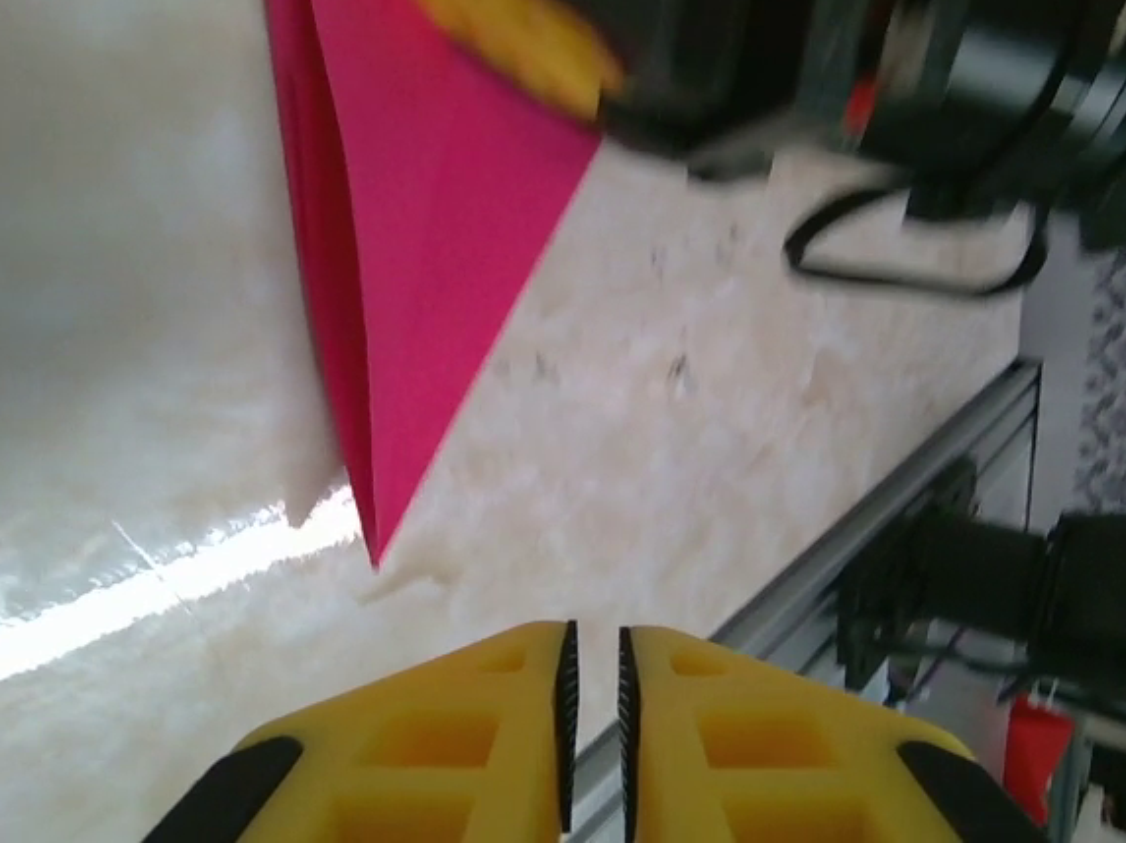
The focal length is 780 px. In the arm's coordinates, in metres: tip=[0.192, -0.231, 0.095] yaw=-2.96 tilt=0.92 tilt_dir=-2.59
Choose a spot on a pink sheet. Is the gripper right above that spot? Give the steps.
Pink sheet: at (435, 179)
Where the gripper would land: (251, 506)
Offset right in the picture ~ 0.043 m
Offset up in the picture ~ 0.064 m
Picture right, in the arm's axes = (cos(yaw), sin(yaw)) = (cos(-2.96), sin(-2.96)) = (-0.984, -0.181)
Picture up, in the arm's axes = (-sin(yaw), cos(yaw)) = (0.181, -0.984)
Move = offset right * picture right + offset up * picture up = 0.043 * (-0.984, -0.181) + 0.064 * (0.181, -0.984) = (-0.031, -0.071) m
New position = tip + move = (0.192, -0.231) + (-0.031, -0.071) = (0.161, -0.302) m
Length of the move = sqrt((-0.031)**2 + (-0.071)**2) = 0.077 m
Lined up (within 0.02 m)? 0.077 >= 0.02, so no
